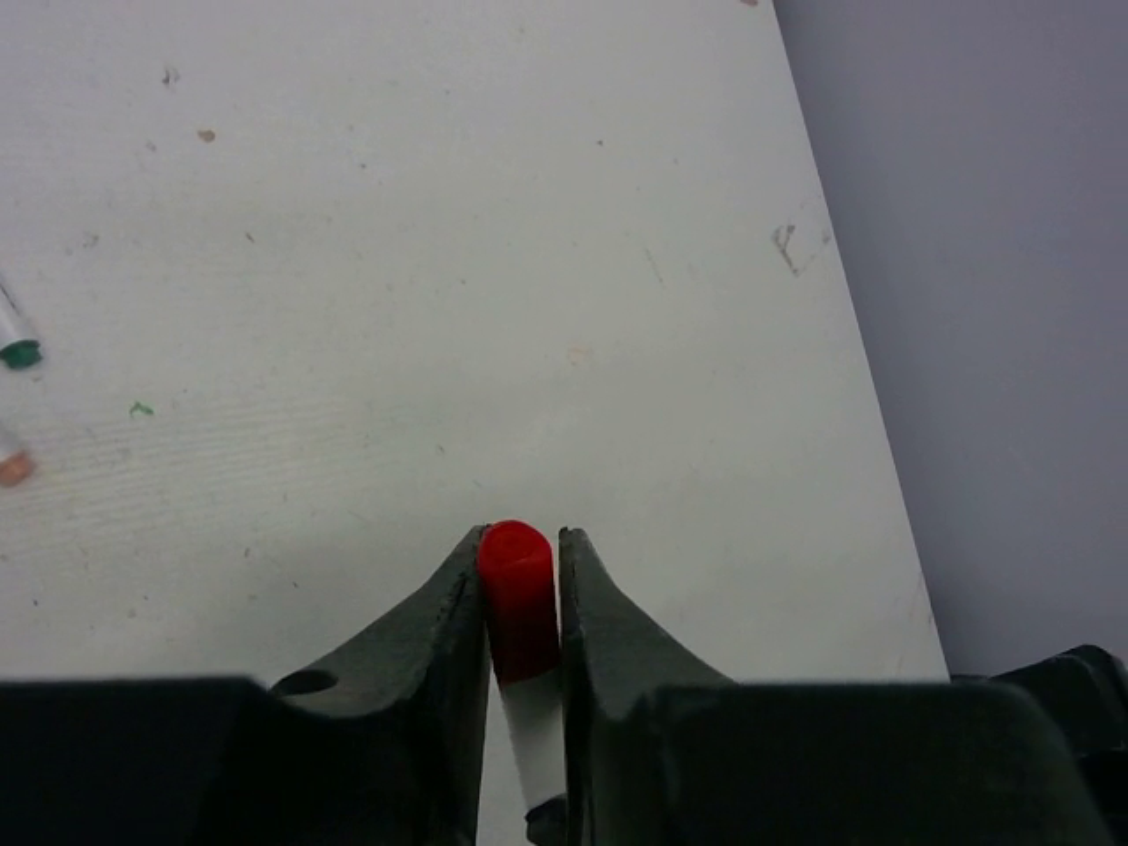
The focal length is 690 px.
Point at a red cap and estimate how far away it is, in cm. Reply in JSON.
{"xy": [515, 554], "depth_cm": 12.4}
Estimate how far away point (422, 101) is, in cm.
37.4
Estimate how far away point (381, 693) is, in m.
0.068
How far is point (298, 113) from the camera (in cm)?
32.8
